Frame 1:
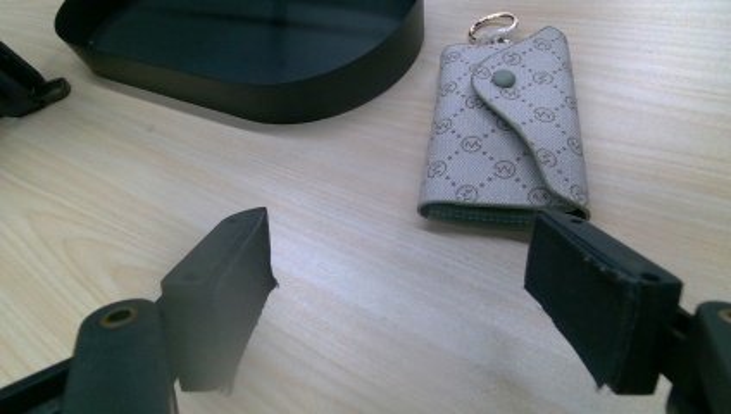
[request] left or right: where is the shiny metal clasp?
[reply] right
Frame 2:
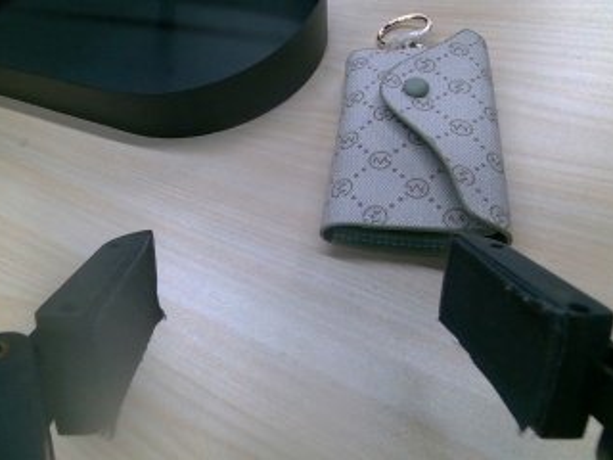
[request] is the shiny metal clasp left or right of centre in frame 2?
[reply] right
